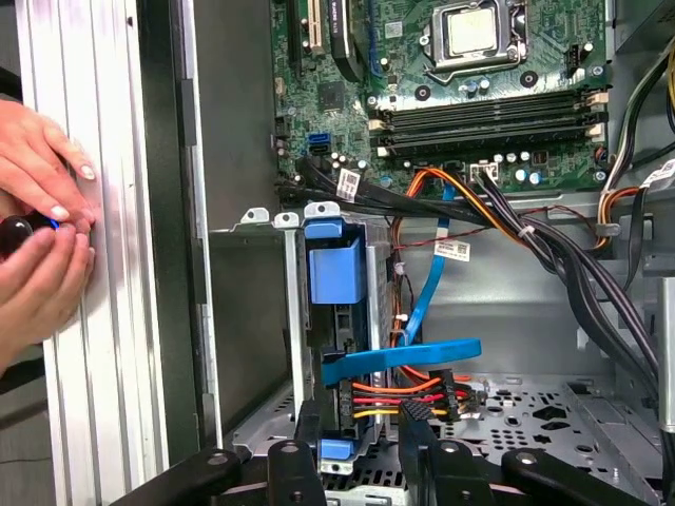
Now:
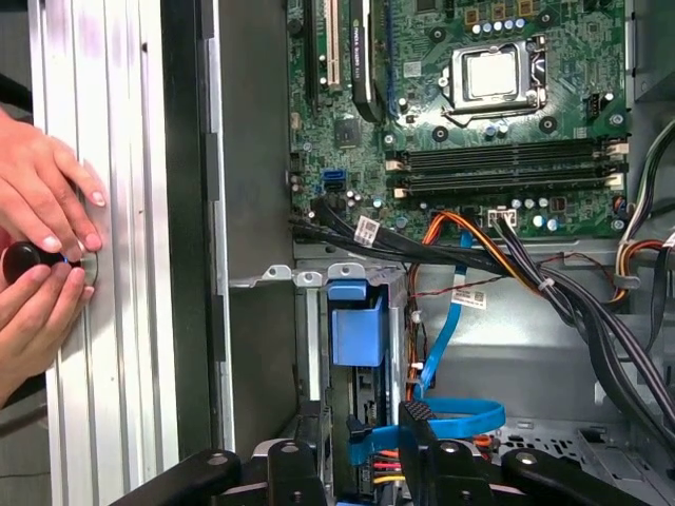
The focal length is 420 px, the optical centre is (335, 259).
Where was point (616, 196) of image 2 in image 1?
[597, 147]
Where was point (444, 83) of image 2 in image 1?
[425, 42]
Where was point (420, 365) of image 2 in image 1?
[404, 316]
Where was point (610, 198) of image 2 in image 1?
[591, 150]
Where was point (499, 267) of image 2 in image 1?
[481, 217]
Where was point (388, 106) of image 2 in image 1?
[370, 67]
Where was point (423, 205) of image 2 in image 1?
[407, 163]
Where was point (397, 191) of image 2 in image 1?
[380, 150]
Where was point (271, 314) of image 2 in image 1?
[258, 274]
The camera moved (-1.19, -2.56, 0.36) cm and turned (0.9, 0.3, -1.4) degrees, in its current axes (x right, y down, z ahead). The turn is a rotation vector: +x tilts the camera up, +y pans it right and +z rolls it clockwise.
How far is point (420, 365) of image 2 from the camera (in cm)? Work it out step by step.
Same point in image 1: (404, 316)
Lens distortion: small
Corrected for the turn = (404, 316) rotated by (-0.9, -0.3, 1.4) degrees = (400, 324)
Parallax in y = 324 - 365 = -41 px
Pixels from centre = 324 - 259 = 65 px
Depth = (focal length × move down - pixels from centre × move ahead) / parallax = (420 × (-2.56) - 65 × 0.36) / (-41) = (-1075.2 - 23.4) / (-41) = -1098.6 / (-41) = 26.8 cm
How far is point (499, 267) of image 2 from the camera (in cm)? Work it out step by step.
Same point in image 1: (481, 217)
Lens distortion: small
Corrected for the turn = (481, 217) rotated by (-0.9, -0.3, 1.4) degrees = (479, 227)
Parallax in y = 227 - 267 = -40 px
Pixels from centre = 227 - 259 = -32 px
Depth = (focal length × move down - pixels from centre × move ahead) / parallax = (420 × (-2.56) - (-32) × 0.36) / (-40) = (-1075.2 - (-11.52)) / (-40) = -1063.68 / (-40) = 26.6 cm
